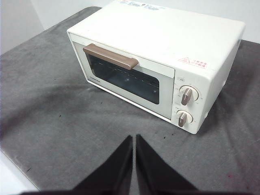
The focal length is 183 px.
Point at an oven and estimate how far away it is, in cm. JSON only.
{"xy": [158, 61], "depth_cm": 34.1}
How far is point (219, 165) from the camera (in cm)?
39.7
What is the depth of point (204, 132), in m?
0.451
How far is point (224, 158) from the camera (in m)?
0.405
